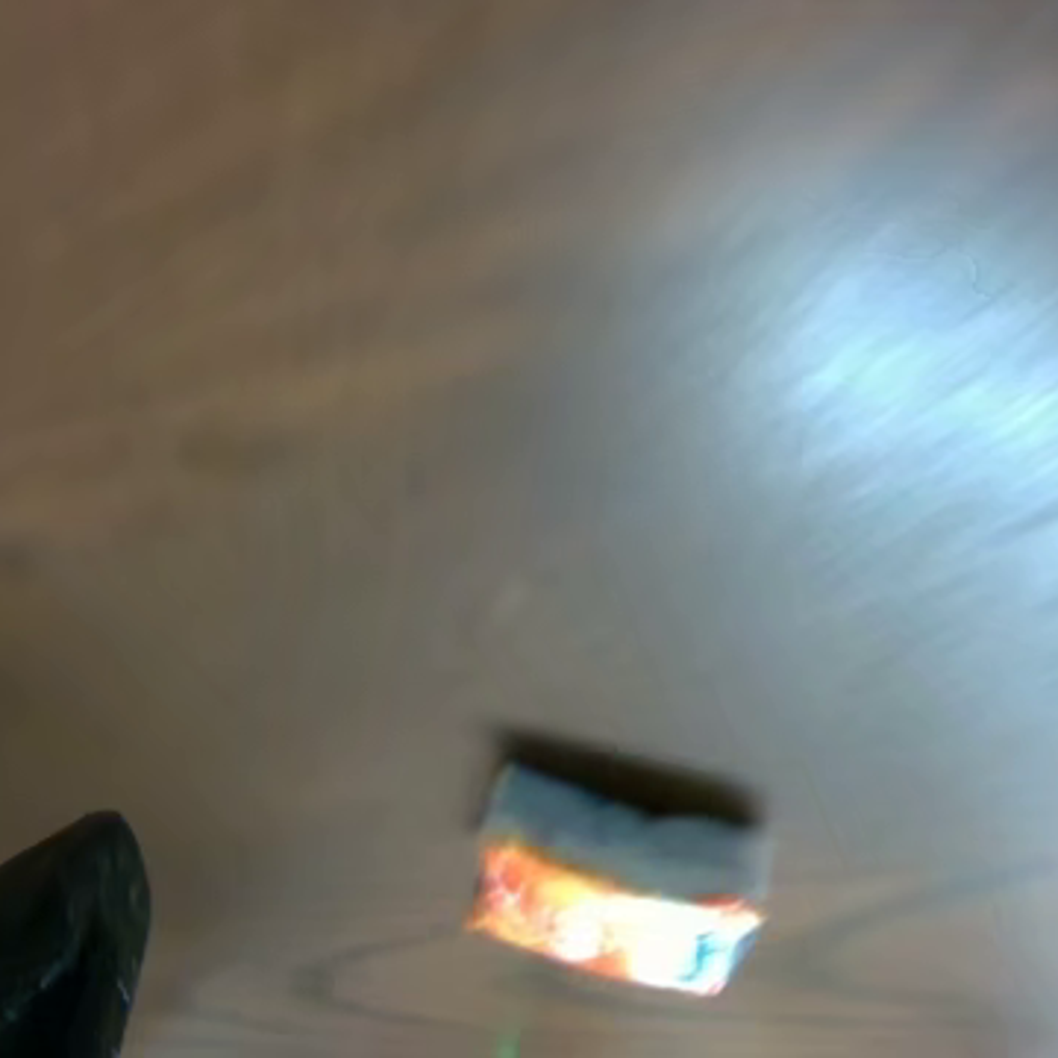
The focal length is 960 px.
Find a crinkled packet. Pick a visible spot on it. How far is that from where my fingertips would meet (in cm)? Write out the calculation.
Where the fingertips would meet: pixel (603, 875), depth ≈ 9.5 cm
Crinkled packet: pixel (618, 886), depth ≈ 22.8 cm
Forward = object depth - fingertip depth = 22.8 - 9.5 = 13.3 cm
Right of the fingertips ≈ 0.3 cm
Down from the fingertips ≈ 5.2 cm
Distance = √(forward² + right² + down²) = √(13.3² + 0.3² + 5.2²) = 14.3 cm
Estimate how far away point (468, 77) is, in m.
0.144
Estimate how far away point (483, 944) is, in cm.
32.3
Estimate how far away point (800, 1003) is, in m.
0.304
